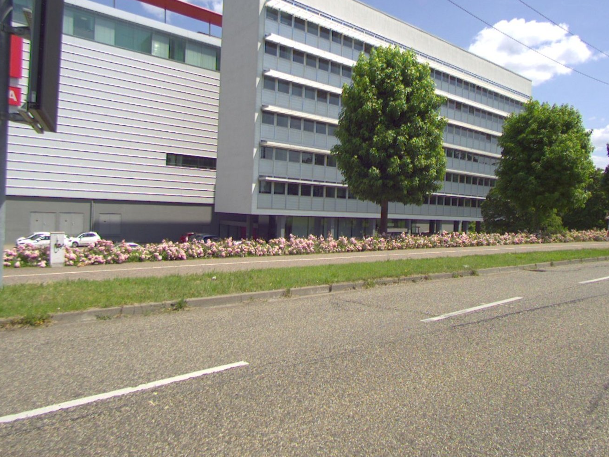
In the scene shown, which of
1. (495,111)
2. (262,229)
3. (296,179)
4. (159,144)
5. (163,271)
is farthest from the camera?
(495,111)

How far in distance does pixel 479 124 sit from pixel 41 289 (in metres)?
70.0

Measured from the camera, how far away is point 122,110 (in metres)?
53.1

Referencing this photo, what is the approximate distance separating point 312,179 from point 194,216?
18517mm

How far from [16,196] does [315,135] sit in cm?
3189

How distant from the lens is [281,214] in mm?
47918

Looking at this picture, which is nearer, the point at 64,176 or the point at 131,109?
the point at 64,176

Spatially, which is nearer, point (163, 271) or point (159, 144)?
point (163, 271)

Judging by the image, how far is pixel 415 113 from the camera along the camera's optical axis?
18.1 metres

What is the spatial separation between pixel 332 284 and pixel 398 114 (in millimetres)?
11014

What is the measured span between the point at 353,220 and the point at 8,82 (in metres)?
51.3

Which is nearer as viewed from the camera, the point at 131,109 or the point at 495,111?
the point at 131,109

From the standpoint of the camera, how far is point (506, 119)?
90.4ft

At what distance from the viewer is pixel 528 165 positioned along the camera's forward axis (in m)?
25.7

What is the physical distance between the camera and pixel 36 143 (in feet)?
156

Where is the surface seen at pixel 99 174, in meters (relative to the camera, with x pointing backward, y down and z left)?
(-51.90, -5.93, 23.46)

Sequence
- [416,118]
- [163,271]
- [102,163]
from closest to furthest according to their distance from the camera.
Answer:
[163,271] < [416,118] < [102,163]

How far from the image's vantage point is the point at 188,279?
29.5ft

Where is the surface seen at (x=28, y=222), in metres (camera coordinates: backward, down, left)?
(-47.87, -0.67, 29.09)

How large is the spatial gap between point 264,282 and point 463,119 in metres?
66.3

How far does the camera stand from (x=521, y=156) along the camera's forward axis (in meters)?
25.7

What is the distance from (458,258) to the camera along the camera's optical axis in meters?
13.7

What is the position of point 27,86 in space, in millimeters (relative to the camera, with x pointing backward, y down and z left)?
(-6406, -1936, 3939)
